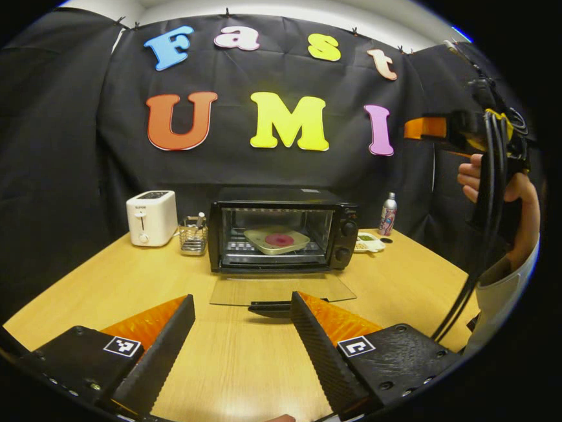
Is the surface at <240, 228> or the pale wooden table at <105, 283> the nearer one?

The pale wooden table at <105, 283>.

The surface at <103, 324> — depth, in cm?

19.8 centimeters.

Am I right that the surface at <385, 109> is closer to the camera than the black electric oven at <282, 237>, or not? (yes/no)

No.

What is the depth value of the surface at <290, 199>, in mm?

455 millimeters.

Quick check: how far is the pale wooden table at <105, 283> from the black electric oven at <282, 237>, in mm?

461 millimeters.

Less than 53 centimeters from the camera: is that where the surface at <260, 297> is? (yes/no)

Yes.

